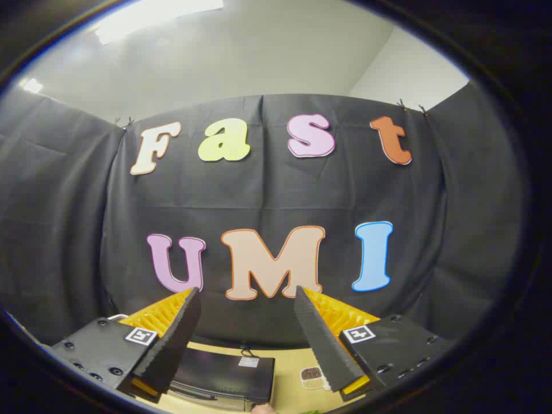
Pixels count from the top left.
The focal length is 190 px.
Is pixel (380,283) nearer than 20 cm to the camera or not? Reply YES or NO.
NO.
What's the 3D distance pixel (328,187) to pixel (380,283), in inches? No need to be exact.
Roughly 18 in.
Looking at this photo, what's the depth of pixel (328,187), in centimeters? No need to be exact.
Roughly 65 cm.
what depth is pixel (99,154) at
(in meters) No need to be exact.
Roughly 0.67 m.
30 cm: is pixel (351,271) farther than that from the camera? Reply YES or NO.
YES.
